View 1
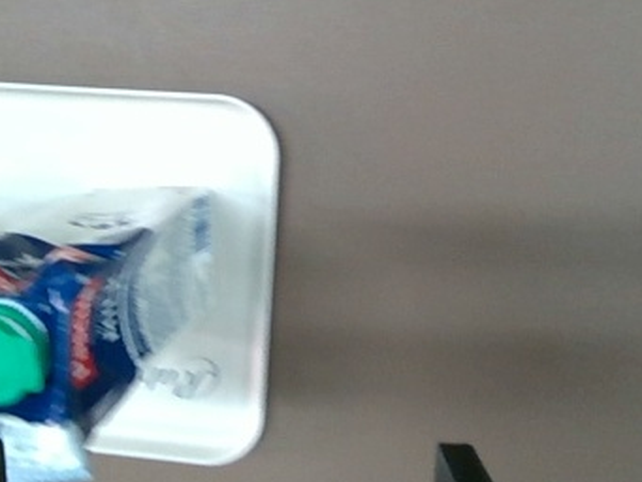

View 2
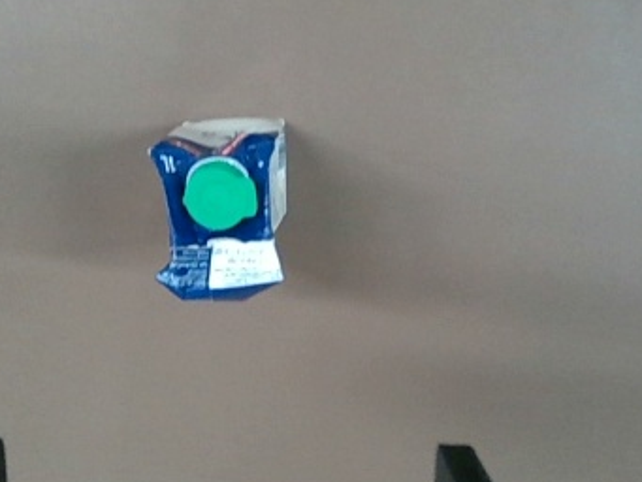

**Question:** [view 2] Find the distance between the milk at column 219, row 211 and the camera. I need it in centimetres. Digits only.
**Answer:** 34.6

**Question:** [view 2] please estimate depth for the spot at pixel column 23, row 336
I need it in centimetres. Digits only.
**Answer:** 55.3

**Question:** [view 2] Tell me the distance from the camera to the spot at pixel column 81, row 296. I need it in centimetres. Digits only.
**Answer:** 54.9

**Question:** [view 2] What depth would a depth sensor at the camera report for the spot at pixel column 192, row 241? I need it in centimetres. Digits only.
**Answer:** 35.6

